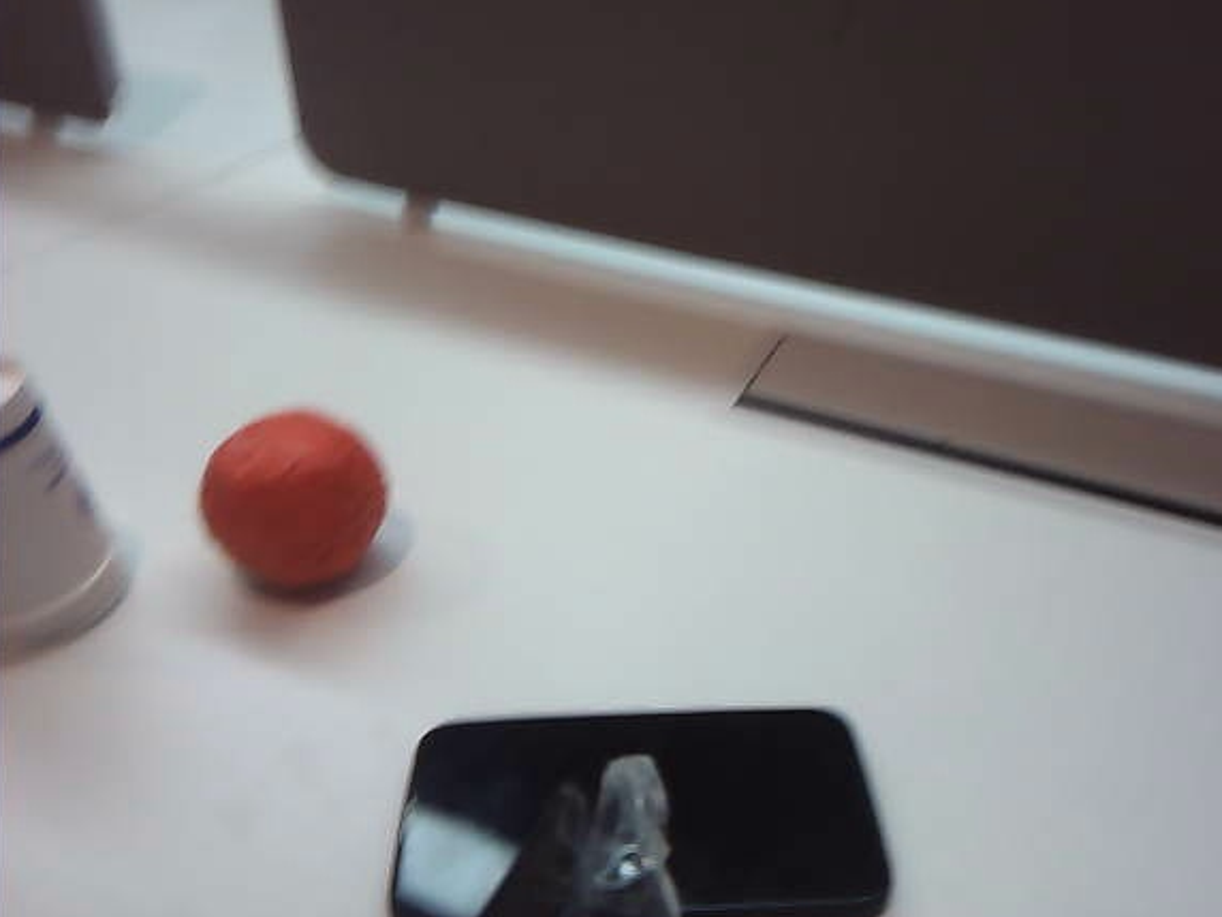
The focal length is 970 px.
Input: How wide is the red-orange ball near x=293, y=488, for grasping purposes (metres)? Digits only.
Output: 0.074
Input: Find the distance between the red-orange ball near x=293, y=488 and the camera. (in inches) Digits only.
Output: 15.7
